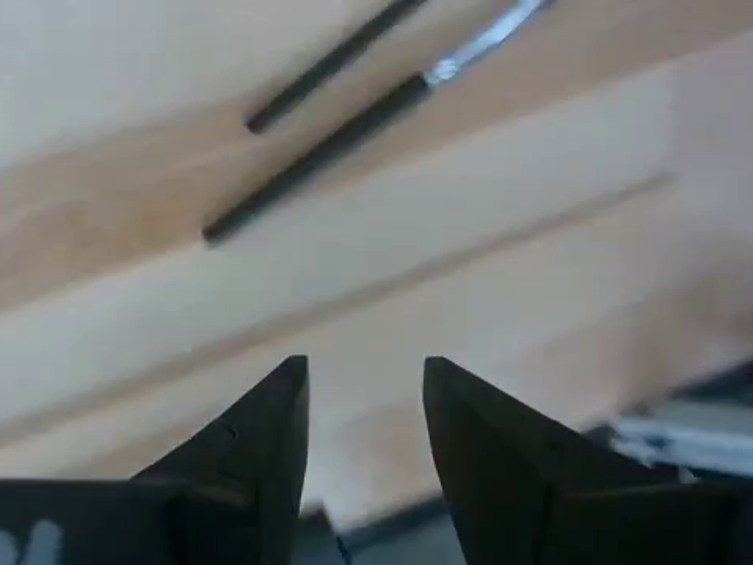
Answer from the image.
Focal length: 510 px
Determine the axial distance between the fingertips and the silver ferrule. Report lengths in cm. A rough figure will do.
Answer:
approx. 7 centimeters
From the wrist camera view, is the silver ferrule on the gripper's left side?
Answer:
no
Using the camera on my hand, how far up or down is the silver ferrule from where I point, in cm? A rough figure will do.
Answer:
6 centimeters up
